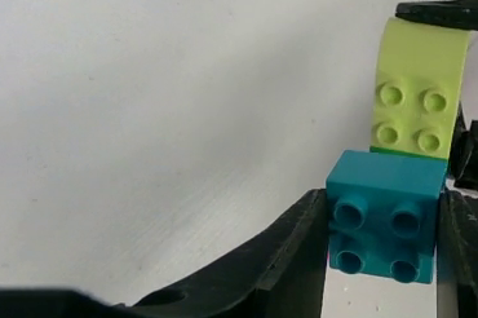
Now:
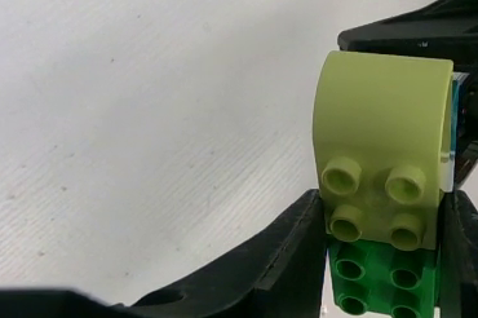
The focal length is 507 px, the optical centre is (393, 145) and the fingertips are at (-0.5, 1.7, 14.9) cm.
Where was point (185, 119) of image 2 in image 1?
[156, 138]
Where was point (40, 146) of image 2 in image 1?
[13, 157]
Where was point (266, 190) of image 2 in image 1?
[229, 213]
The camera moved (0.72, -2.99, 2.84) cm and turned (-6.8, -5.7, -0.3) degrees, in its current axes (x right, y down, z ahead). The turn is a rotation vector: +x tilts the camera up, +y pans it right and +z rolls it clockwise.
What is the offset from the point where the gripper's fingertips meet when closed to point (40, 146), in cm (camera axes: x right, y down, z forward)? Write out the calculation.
Match in image 1: (13, 157)
Lens distortion: small
Without the rotation = (13, 157) rotated by (6.8, 5.7, 0.3) degrees = (85, 96)
Parallax in y = 96 − 146 = -50 px
Pixels from centre = 96 − 145 = -49 px
Depth = (focal length × move down − pixels from centre × move ahead) / parallax = (507 × (-2.99) − (-49) × 2.84) / (-50) = (-1515.93 − (-139.16)) / (-50) = -1376.77 / (-50) = 27.5 cm
Right of the camera ≈ -19.4 cm
Down from the camera ≈ 0.1 cm
Offset = (right, down, depth) − fingertips = (-19.4, 0.1, 27.5) − (-0.5, 1.7, 14.9) = (-18.9, -1.6, 12.6) cm
Between the fingers? no
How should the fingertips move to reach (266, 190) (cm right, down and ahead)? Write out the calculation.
Match in image 1: (229, 213)
Lens distortion: small
Without the rotation = (229, 213) rotated by (6.8, 5.7, 0.3) degrees = (284, 151)
Parallax in y = 151 − 190 = -39 px
Pixels from centre = 151 − 145 = 6 px
Depth = (focal length × move down − pixels from centre × move ahead) / parallax = (507 × (-2.99) − 6 × 2.84) / (-39) = (-1515.93 − 17.04) / (-39) = -1532.97 / (-39) = 39.3 cm
Right of the camera = (x − centre x) × depth / focal length = (266 − 393) × 39.3 / 507 = -9.8 cm
Down from the camera = (y − centre y) × depth / focal length = (190 − 145) × 39.3 / 507 = 3.5 cm
Offset = (right, down, depth) − fingertips = (-9.8, 3.5, 39.3) − (-0.5, 1.7, 14.9) = (-9.3, 1.8, 24.4) cm
Between the fingers? no
